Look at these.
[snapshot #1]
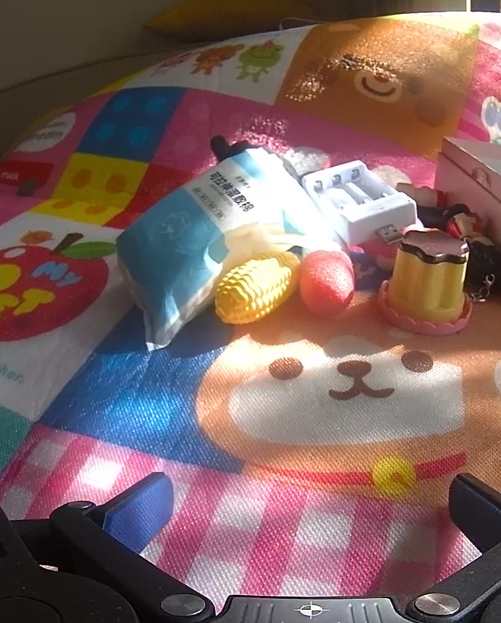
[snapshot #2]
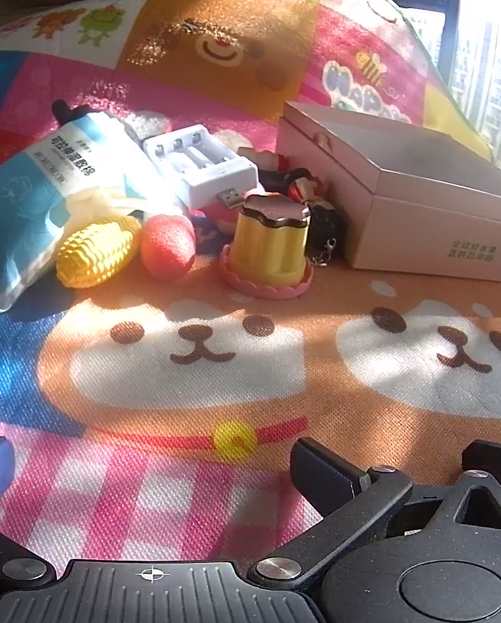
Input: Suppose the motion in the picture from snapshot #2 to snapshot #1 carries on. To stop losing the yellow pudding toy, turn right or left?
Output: Right.
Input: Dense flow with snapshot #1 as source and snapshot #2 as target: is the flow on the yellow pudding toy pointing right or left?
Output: Left.
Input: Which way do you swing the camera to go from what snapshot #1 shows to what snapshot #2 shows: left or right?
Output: Right.
